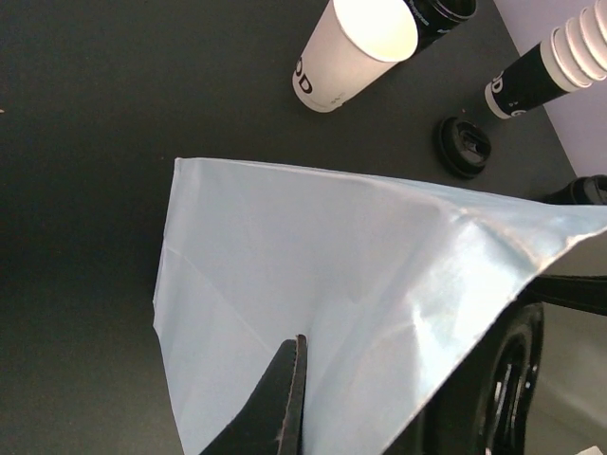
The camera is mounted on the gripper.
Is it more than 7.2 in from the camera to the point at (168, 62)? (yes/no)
Yes
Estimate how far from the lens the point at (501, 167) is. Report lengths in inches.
21.0 in
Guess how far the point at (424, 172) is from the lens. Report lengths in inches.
18.0 in
